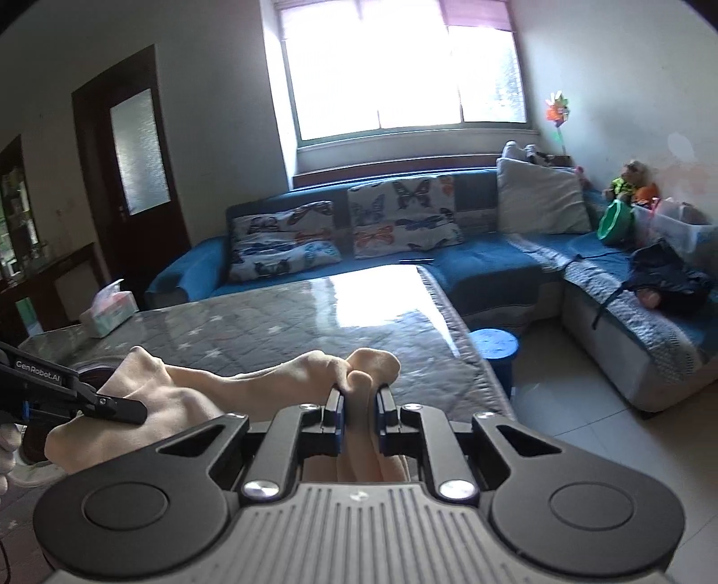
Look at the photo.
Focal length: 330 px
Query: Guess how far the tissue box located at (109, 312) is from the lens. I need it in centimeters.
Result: Estimated at 57.5 cm.
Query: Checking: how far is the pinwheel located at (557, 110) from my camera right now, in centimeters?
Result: 167.3 cm.
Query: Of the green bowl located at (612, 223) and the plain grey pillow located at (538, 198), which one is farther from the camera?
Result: The plain grey pillow is the more distant one.
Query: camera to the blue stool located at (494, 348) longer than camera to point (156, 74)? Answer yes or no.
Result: No
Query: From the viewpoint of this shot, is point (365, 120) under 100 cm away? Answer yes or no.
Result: No
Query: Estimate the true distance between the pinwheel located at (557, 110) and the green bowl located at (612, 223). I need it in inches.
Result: It's about 36.7 in.
